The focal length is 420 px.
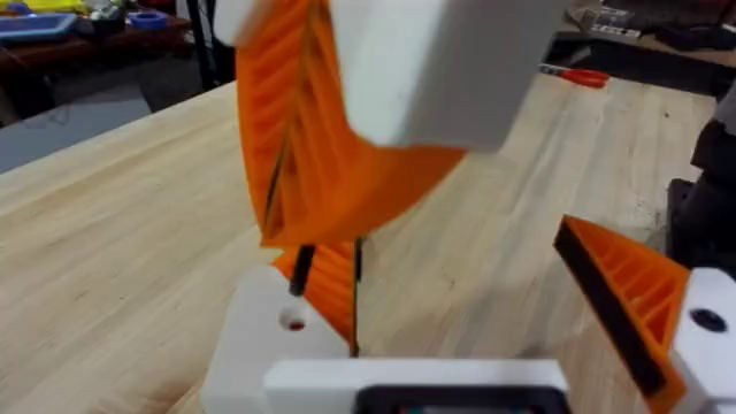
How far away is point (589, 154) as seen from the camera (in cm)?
59.3

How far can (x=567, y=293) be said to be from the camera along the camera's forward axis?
38.2 cm

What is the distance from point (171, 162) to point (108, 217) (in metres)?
0.118

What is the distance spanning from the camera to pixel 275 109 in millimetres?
130

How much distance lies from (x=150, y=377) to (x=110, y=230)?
19.3 centimetres

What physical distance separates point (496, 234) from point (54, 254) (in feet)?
1.442

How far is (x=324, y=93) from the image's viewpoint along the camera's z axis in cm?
10.4

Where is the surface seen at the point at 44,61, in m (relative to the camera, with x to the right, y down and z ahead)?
(-0.902, -0.421, 1.177)

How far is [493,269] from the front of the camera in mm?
403

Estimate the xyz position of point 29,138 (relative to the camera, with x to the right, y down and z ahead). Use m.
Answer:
(-0.986, -0.214, 1.229)

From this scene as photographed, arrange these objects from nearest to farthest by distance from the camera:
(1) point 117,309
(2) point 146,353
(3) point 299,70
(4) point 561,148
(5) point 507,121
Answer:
(5) point 507,121 < (3) point 299,70 < (2) point 146,353 < (1) point 117,309 < (4) point 561,148

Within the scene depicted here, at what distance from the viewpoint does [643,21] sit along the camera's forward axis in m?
1.578

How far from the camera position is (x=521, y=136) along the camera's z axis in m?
0.631

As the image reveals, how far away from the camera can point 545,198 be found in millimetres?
502

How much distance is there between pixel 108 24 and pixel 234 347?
1.534 metres

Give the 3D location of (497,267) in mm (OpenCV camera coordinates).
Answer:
(129, 54, 406)

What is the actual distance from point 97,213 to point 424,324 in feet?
1.201

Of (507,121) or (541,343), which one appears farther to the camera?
(541,343)

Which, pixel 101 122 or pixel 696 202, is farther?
pixel 101 122

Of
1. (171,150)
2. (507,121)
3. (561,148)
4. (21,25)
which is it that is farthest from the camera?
(21,25)

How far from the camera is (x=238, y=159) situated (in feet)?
1.808

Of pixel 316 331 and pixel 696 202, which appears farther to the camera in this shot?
pixel 696 202

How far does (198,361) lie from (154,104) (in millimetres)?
2251
